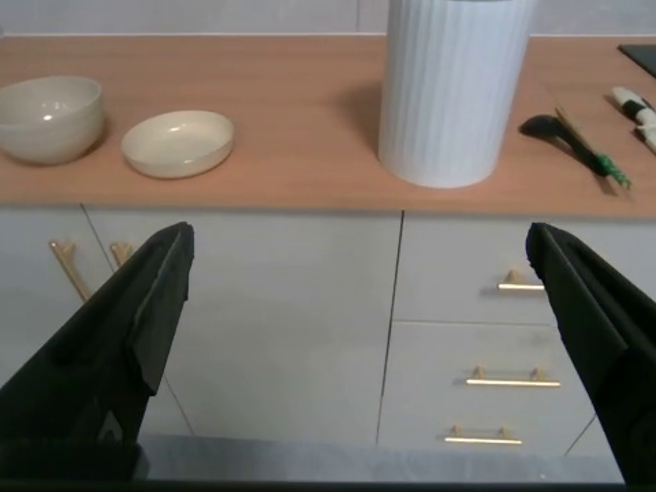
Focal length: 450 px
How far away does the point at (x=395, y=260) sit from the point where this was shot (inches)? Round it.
23in
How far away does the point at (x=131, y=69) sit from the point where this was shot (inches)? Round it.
28in
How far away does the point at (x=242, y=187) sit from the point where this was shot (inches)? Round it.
19in
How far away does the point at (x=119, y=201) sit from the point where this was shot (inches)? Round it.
19in
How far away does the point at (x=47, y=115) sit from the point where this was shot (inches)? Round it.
23in
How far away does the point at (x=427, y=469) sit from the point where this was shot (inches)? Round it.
39in
